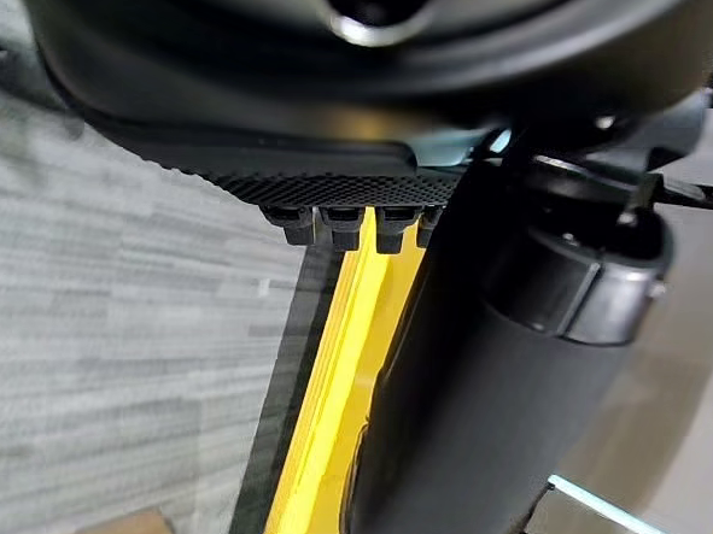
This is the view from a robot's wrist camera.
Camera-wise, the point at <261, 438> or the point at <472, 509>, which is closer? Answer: The point at <472, 509>.
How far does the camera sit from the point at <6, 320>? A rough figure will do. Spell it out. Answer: Five hundred sixty-seven millimetres.
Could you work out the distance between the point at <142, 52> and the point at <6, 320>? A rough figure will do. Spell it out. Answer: Seven hundred thirty millimetres.
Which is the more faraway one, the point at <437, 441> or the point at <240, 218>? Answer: The point at <240, 218>.
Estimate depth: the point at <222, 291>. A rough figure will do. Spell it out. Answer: Eight hundred ten millimetres.
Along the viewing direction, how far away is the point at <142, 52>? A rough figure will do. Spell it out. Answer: Fifty millimetres.
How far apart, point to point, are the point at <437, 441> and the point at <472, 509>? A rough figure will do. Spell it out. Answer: Twenty millimetres.
